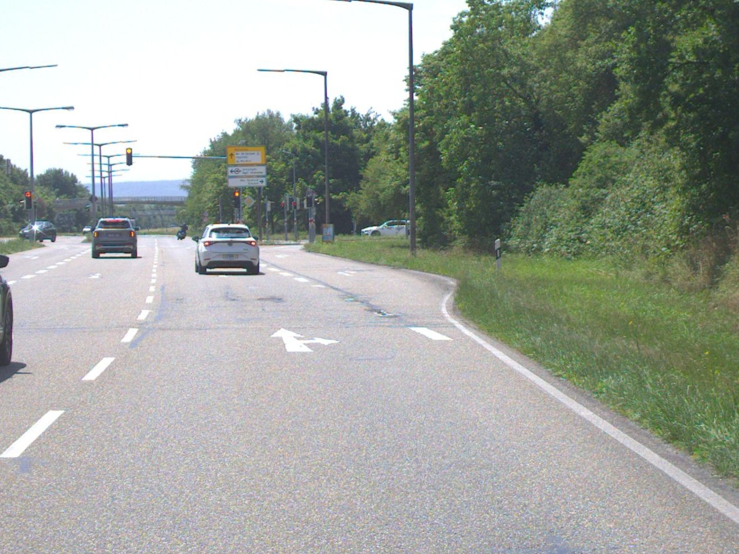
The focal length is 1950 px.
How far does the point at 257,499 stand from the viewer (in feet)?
34.5

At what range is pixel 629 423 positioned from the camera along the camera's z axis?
14206 mm

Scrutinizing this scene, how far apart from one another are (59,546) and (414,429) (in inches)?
204

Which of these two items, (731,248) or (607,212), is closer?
(731,248)

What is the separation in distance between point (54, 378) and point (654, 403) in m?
6.20

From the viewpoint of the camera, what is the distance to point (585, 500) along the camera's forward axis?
1040 centimetres

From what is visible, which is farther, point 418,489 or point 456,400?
point 456,400

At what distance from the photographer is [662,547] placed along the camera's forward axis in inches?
351

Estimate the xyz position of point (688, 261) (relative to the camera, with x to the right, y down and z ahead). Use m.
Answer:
(7.31, -0.36, 44.74)

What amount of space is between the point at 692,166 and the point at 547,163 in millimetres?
32557

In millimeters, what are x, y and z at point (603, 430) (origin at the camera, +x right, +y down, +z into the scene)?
(1645, 1071, 13719)

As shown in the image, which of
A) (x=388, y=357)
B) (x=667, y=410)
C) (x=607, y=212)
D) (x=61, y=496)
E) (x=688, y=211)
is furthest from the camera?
(x=607, y=212)

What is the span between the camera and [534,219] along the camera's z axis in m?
73.3

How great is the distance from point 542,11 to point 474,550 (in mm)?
70070

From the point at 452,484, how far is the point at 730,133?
2904 centimetres

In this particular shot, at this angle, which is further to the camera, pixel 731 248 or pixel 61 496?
pixel 731 248

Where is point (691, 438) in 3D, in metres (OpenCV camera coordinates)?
(2.10, 1.04, 12.72)

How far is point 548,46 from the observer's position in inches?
2988

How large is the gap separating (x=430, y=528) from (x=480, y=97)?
227 ft

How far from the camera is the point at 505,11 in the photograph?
79072 millimetres

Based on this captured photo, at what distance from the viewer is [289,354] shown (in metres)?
21.4

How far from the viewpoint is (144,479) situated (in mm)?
11259

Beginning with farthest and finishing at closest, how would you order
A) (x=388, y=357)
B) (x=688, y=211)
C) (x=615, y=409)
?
(x=688, y=211)
(x=388, y=357)
(x=615, y=409)
